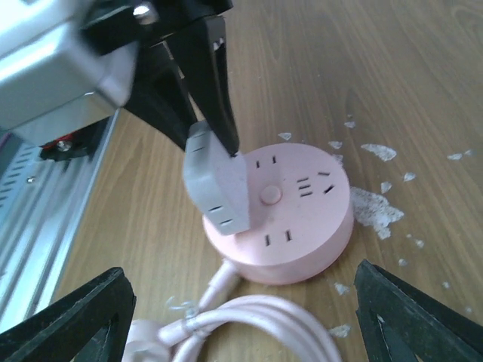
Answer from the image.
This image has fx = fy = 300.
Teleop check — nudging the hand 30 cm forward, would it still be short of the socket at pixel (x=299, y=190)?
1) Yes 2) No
2)
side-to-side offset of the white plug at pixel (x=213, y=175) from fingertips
Left by 1.5 cm
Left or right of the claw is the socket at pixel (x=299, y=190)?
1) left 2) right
2)
